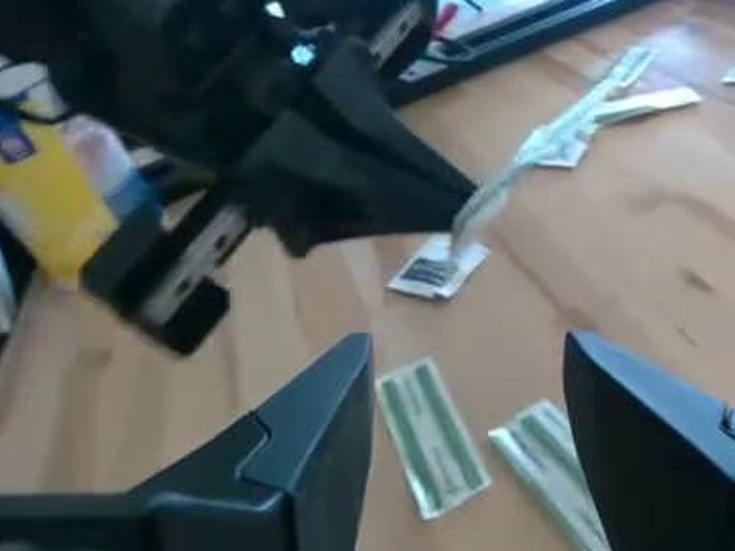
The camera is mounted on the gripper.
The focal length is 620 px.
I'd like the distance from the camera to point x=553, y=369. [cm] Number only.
30.9

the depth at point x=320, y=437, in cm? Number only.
7.0

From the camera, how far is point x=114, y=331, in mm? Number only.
478

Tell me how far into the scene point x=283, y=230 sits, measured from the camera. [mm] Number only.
230

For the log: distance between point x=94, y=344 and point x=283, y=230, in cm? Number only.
30.3

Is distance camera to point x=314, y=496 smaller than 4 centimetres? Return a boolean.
False

